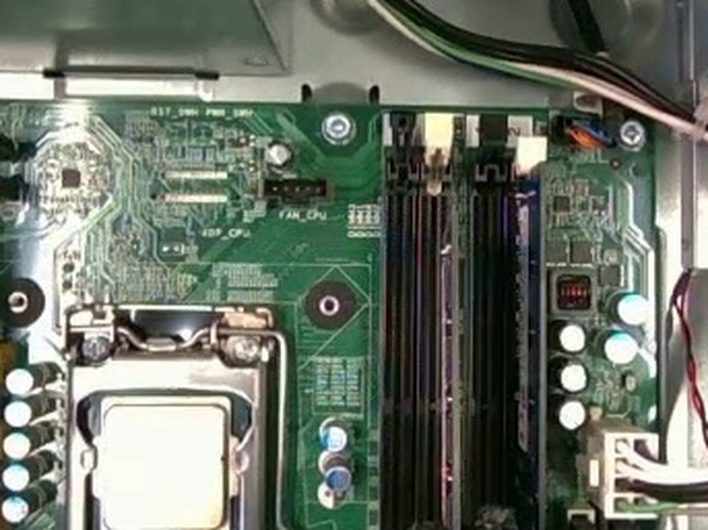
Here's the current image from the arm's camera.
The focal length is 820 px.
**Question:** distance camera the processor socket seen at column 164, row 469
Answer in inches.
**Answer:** Somewhere near 7.7 in.

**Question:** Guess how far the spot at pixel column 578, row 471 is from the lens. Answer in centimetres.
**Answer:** 18.9 cm or so.

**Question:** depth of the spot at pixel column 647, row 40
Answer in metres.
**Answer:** 0.209 m, roughly.

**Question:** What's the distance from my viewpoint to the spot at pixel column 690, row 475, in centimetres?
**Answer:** Maybe 16.2 cm.

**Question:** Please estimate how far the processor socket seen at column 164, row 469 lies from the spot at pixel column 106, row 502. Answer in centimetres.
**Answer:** Around 1.6 cm, point to point.

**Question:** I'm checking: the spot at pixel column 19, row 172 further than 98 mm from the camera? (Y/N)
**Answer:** Y.

